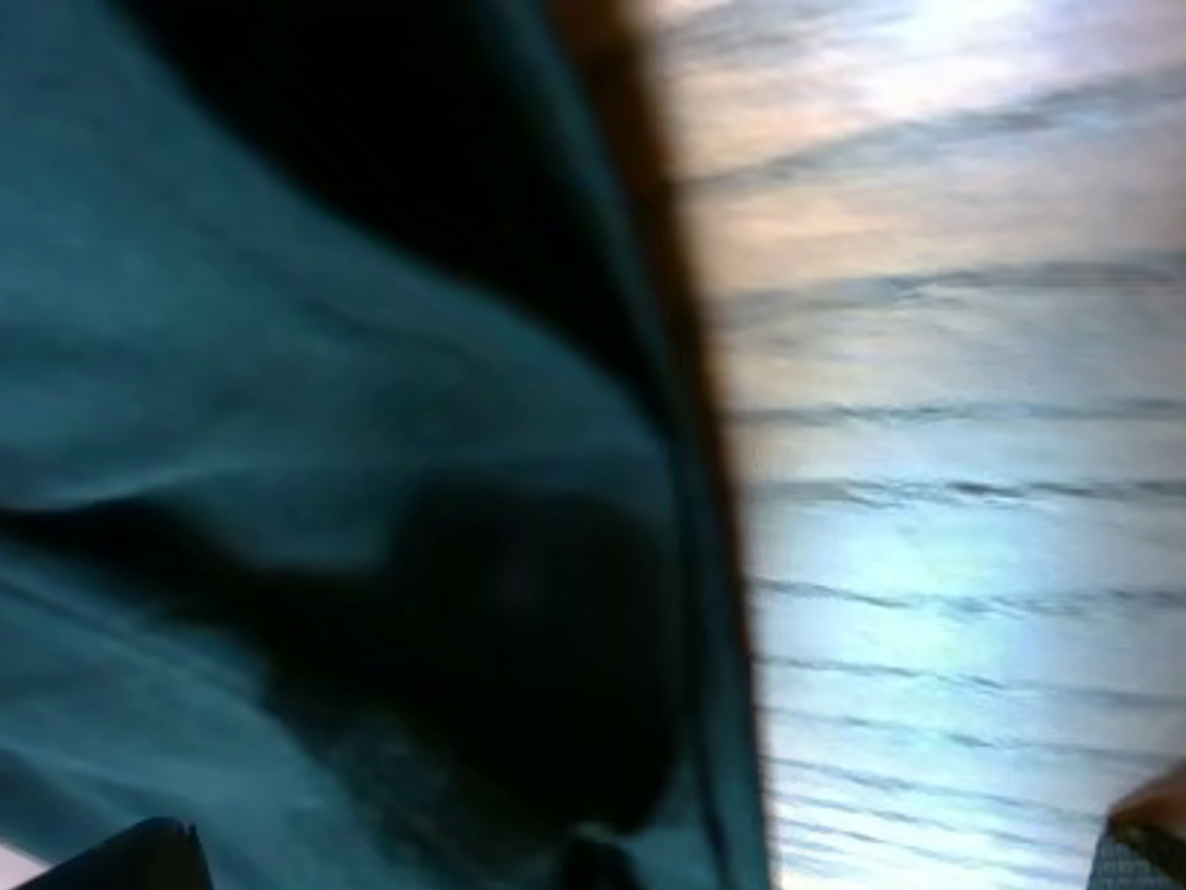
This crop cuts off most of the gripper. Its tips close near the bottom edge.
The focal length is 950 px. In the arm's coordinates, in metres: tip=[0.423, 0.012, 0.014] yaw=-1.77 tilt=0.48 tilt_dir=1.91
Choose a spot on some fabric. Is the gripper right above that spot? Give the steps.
Fabric: at (224, 522)
Spot straight below the gripper: (719, 725)
Error right in the picture ~ -0.069 m
Error up in the picture ~ 0.009 m
Picture right, in the arm's axes = (cos(yaw), sin(yaw)) = (cos(-1.77), sin(-1.77)) = (-0.198, -0.980)
Picture up, in the arm's axes = (-sin(yaw), cos(yaw)) = (0.980, -0.198)
Move = error right * picture right + error up * picture up = -0.069 * (-0.198, -0.980) + 0.009 * (0.980, -0.198) = (0.022, 0.066) m
Goal = tip + move = (0.423, 0.012) + (0.022, 0.066) = (0.445, 0.078) m
Length of the move = sqrt(0.022**2 + 0.066**2) = 0.070 m
Lined up (within 0.02 m)? 0.070 >= 0.02, so no
